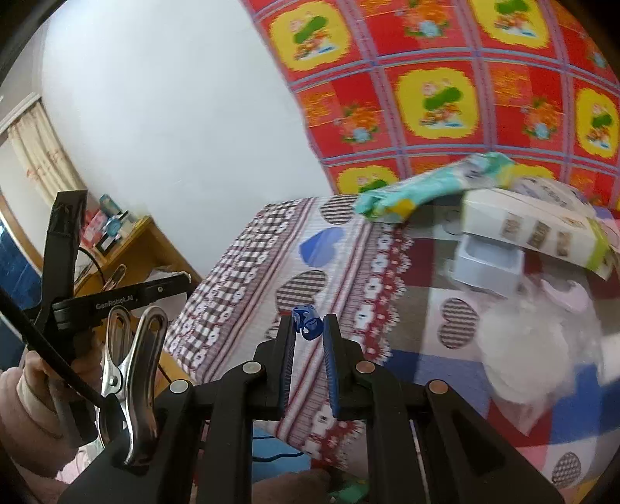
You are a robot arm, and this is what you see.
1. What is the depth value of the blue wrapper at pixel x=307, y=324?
13 cm.
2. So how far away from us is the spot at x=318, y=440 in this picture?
17 cm.
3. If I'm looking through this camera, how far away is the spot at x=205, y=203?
69 cm.
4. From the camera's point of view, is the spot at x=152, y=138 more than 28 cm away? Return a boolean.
True
